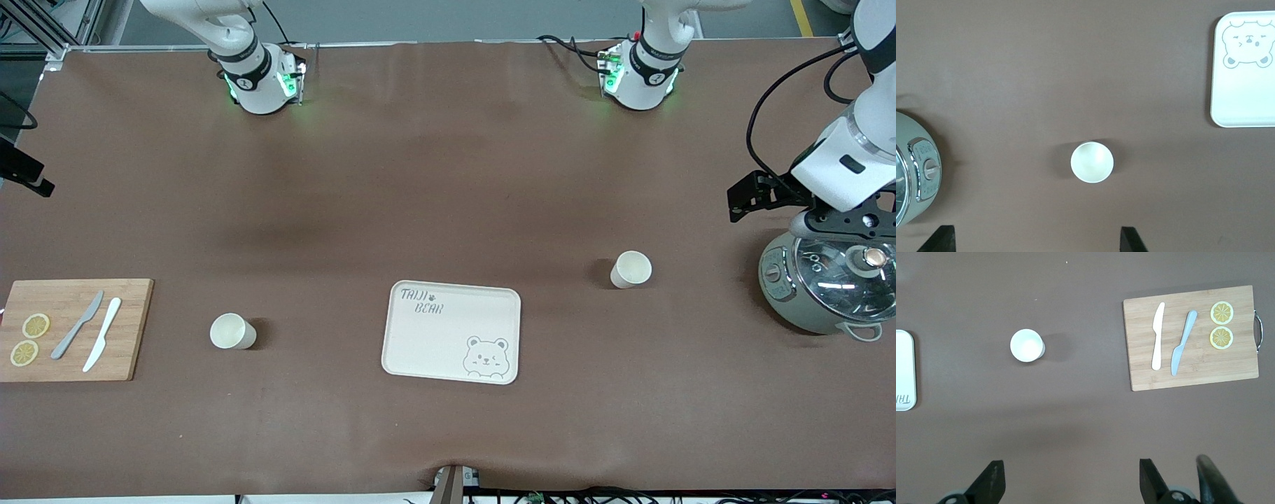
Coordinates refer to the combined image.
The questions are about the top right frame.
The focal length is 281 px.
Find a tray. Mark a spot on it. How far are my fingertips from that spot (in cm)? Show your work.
Where the fingertips would meet: pixel (1037, 241), depth ≈ 16.4 cm
Tray: pixel (1248, 96), depth ≈ 55.5 cm
Forward = object depth - fingertip depth = 55.5 - 16.4 = 39.1 cm
Right of the fingertips ≈ 39.7 cm
Down from the fingertips ≈ -14.0 cm
Total distance = √(forward² + right² + down²) = √(39.1² + 39.7² + (-14.0)²) = 57.5 cm
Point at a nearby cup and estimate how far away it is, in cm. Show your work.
Pixel: (1093, 162)
Edge pixels: (1070, 162), (1113, 162)
Size in pixels = 1113 - 1070 = 43 px
Actual size ≈ 8.5 cm
Distance = focal length · actual size / size in pixels = 281 · 8.5 / 43 = 55.5 cm
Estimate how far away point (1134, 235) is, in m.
0.137
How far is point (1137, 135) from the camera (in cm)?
58.4
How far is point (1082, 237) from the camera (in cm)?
62.3
